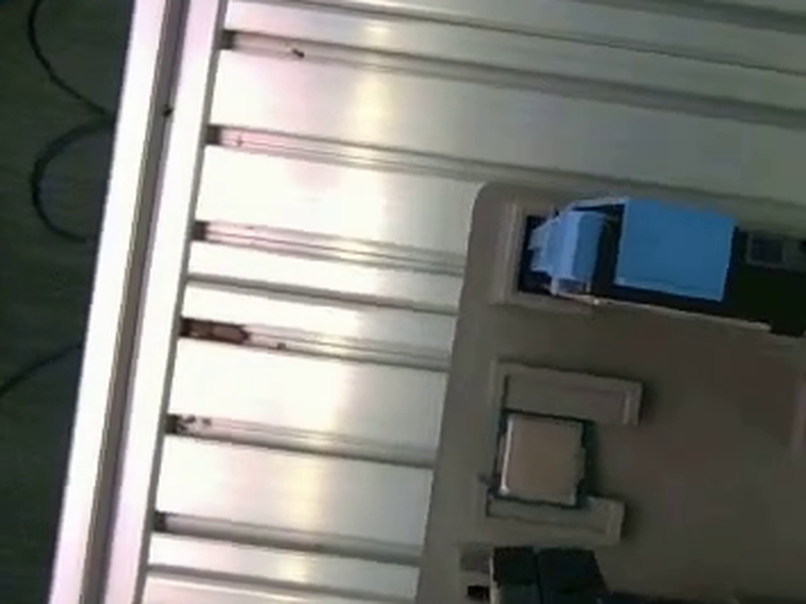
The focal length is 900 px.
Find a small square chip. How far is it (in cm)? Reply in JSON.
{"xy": [543, 466], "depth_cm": 35.3}
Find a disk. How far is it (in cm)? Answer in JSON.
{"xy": [770, 282], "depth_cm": 21.7}
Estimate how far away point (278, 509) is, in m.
0.368
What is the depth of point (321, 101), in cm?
37.3
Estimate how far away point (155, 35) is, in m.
0.370
